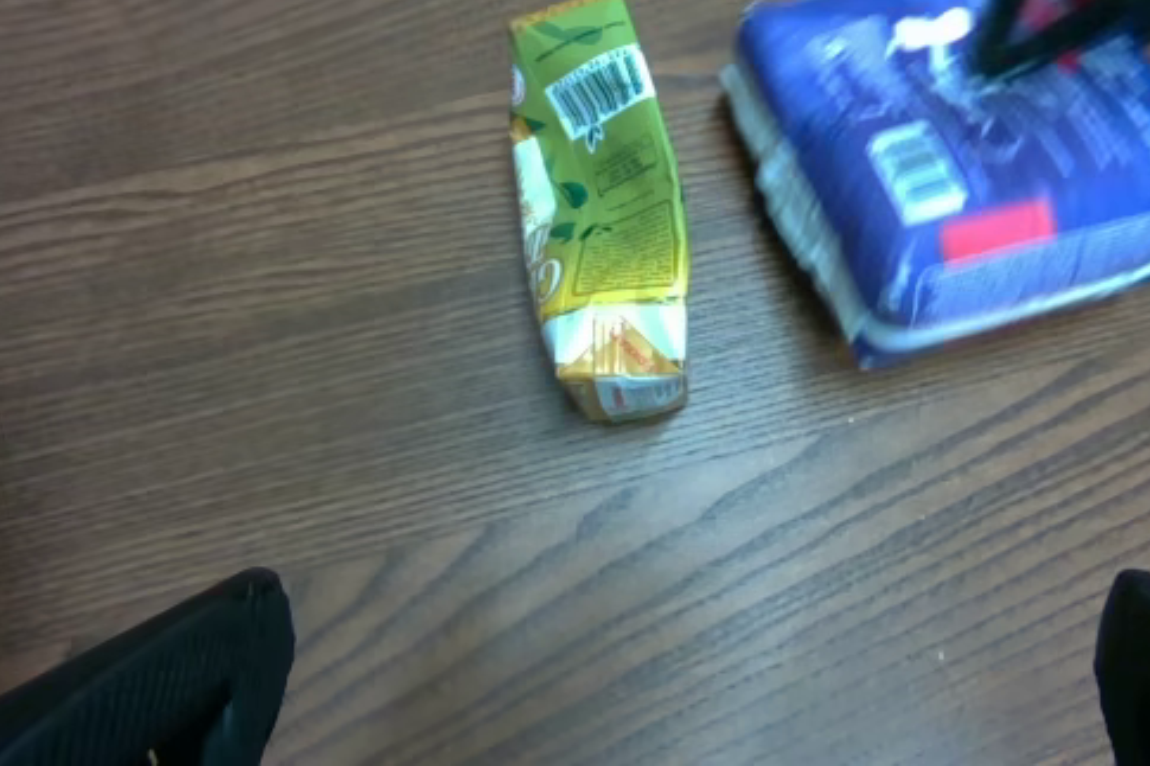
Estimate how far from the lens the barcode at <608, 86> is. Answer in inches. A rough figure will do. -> 9 inches.
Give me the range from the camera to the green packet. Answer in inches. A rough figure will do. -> 9 inches.
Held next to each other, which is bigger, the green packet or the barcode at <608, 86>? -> The green packet.
